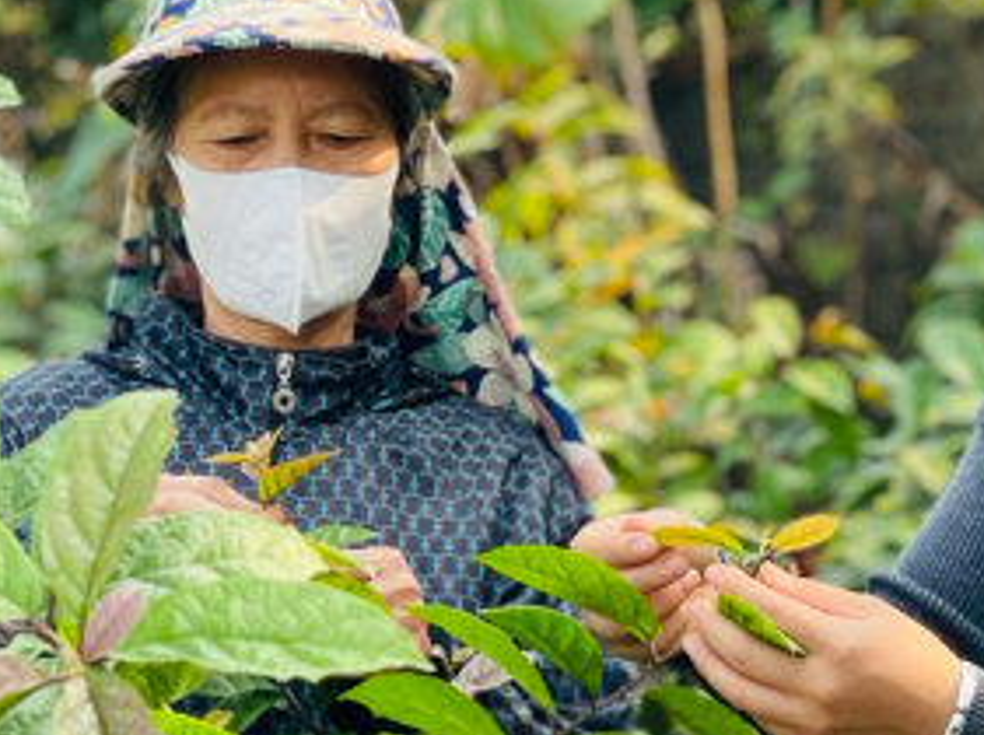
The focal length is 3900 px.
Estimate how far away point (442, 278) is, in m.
2.582
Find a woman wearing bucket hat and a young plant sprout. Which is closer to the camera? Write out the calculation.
Woman wearing bucket hat: at (306, 355), depth ≈ 253.2 cm
Young plant sprout: at (754, 561), depth ≈ 212.6 cm
Compare the depths: 212.6 < 253.2
Closer to the camera: young plant sprout
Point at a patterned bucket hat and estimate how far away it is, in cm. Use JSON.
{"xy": [432, 194], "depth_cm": 258.7}
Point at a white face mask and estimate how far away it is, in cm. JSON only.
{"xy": [285, 239], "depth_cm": 249.8}
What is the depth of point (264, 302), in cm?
250.5
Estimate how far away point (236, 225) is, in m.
2.512
